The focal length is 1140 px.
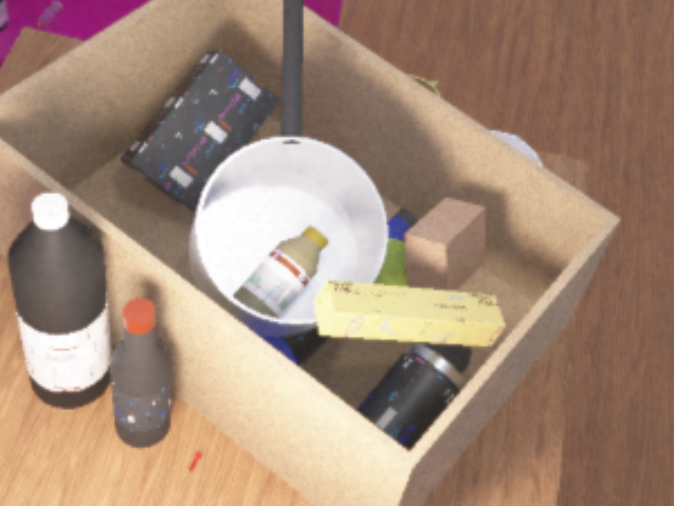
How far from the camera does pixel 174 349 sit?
1258 mm

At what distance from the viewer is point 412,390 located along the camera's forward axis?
4.069ft

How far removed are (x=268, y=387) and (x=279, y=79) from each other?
50.9cm

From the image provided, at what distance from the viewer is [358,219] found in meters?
1.311

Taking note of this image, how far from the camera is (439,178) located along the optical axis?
1.425 m

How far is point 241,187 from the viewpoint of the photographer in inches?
51.87

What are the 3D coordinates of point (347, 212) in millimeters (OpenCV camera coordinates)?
(12, -47, 1336)

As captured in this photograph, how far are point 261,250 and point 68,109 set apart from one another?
286mm

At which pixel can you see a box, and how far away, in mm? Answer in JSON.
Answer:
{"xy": [445, 246], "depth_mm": 1244}

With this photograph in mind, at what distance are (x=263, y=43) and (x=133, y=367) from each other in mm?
514

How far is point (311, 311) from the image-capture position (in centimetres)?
130.5

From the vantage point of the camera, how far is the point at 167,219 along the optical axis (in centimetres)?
147.0

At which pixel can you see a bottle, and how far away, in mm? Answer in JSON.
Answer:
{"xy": [281, 273], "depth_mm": 1245}

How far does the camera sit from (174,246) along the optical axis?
4.749 feet

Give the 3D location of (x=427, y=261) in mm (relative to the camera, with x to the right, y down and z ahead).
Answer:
(101, 10, 1268)

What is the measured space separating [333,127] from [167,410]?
0.448m
